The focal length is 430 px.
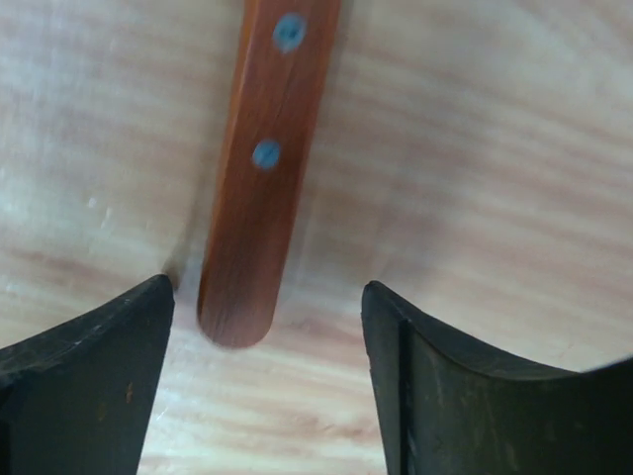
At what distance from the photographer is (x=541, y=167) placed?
0.141 meters

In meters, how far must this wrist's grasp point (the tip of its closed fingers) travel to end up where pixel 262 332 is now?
0.016

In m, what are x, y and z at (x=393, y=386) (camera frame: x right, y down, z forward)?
(0.020, 0.038, 0.111)

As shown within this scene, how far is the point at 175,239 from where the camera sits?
0.457 feet

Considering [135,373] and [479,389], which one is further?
[135,373]

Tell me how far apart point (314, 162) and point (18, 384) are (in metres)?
0.094

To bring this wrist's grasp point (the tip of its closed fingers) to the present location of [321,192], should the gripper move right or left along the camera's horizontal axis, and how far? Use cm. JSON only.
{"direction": "right", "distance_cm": 2.0}

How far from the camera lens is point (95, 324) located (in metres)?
0.099

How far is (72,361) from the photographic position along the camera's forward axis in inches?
3.10

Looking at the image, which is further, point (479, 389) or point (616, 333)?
point (616, 333)

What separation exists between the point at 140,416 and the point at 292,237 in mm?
71

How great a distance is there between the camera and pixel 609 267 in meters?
0.165

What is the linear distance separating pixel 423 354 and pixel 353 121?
0.231ft

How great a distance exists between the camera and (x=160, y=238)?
0.138 m

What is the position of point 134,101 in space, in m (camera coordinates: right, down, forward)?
(-0.052, -0.038, 0.116)

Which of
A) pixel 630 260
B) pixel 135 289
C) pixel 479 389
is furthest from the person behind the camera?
pixel 630 260

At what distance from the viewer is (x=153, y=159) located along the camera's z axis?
12.5cm

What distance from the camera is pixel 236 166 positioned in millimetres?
113

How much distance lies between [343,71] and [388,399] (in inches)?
3.56

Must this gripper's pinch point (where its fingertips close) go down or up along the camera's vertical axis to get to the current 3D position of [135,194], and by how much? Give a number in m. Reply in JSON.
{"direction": "up", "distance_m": 0.031}

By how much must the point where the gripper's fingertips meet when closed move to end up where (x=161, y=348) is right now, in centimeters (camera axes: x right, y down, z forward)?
(-3.3, 2.0, -1.2)

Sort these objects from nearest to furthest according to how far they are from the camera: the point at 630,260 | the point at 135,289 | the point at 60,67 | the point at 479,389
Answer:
the point at 479,389, the point at 60,67, the point at 135,289, the point at 630,260

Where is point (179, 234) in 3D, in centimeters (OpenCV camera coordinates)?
(-4.6, -0.1, 13.8)

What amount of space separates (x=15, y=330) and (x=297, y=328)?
107 mm

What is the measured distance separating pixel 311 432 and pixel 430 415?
0.428ft

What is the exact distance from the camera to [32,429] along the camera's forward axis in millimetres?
66
